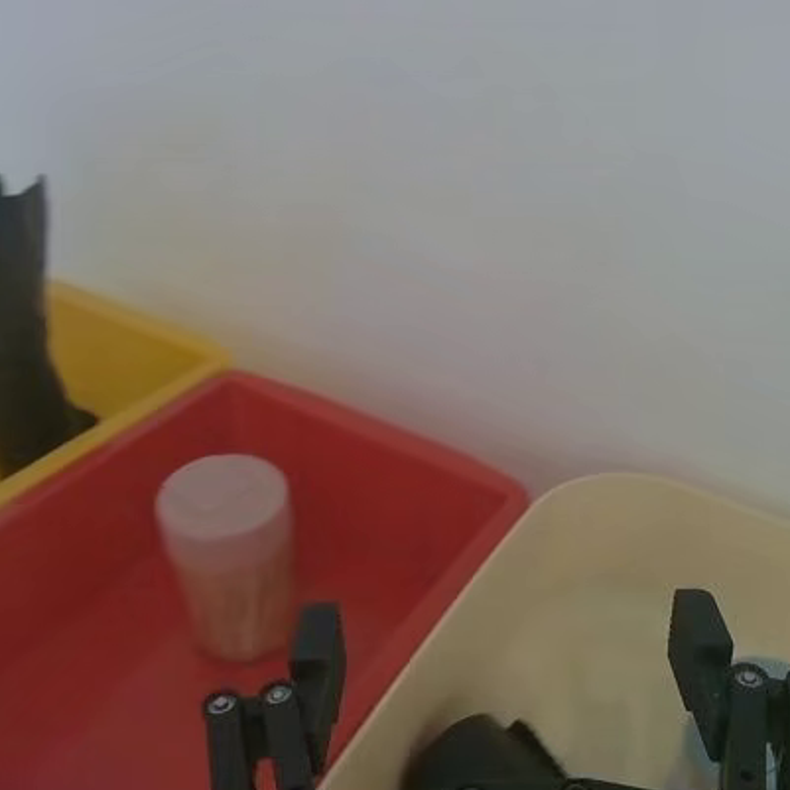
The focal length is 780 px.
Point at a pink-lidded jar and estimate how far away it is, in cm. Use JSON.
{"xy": [225, 521], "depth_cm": 29.1}
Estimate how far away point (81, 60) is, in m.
0.387
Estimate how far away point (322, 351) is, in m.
0.418
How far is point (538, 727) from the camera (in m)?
0.327
